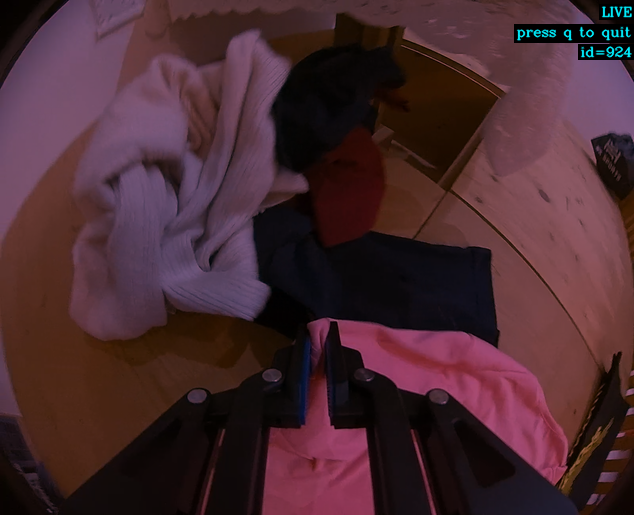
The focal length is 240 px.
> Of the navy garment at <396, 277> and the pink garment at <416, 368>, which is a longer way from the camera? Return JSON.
{"result": "navy garment"}
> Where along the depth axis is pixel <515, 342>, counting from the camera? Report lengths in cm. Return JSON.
{"result_cm": 16.8}
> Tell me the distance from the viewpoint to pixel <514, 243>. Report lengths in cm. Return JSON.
{"result_cm": 21.1}
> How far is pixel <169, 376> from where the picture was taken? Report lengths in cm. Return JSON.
{"result_cm": 14.9}
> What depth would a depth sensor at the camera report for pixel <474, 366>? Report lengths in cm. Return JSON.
{"result_cm": 12.6}
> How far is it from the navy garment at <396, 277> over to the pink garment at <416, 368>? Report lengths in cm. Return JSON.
{"result_cm": 7.2}
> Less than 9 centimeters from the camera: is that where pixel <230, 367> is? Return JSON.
{"result": false}
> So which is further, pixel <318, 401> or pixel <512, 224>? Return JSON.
{"result": "pixel <512, 224>"}
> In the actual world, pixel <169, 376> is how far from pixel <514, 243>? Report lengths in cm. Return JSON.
{"result_cm": 36.3}
